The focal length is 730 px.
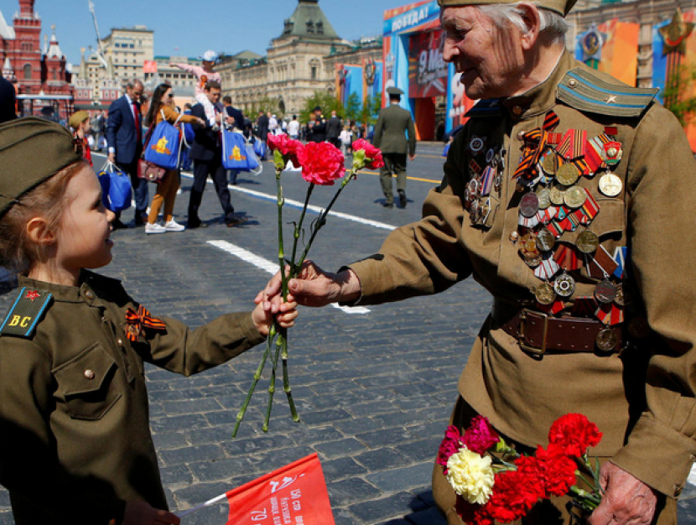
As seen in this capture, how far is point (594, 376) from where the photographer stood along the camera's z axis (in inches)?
73.5

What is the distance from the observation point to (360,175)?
20.9 meters

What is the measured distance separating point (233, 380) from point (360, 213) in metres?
8.07

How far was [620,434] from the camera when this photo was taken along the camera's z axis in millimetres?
1878

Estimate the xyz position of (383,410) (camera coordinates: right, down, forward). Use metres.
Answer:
(0.21, 0.86, 4.24)

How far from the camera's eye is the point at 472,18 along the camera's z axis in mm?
1973

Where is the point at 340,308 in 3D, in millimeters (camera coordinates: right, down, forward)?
(-71, 407, 6510)

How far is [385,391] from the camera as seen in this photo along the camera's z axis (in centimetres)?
453

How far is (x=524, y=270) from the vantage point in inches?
75.6

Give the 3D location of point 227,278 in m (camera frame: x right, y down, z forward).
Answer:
(-1.24, 0.17, 7.56)

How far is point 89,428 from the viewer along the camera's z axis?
188 centimetres

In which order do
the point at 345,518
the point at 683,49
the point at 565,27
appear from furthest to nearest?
1. the point at 683,49
2. the point at 345,518
3. the point at 565,27

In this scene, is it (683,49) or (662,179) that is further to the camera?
(683,49)

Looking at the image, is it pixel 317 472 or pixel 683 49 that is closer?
pixel 317 472

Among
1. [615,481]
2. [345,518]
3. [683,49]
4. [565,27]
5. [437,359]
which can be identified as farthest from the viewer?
[683,49]

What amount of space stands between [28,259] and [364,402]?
2.73 metres

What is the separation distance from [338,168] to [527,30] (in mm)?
618

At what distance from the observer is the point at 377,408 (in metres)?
4.26

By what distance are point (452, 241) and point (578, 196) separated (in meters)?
0.49

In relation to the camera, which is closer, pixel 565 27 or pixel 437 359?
pixel 565 27

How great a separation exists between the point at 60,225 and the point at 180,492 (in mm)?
1752

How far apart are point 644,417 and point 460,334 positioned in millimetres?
4022

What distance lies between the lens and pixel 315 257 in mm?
8561
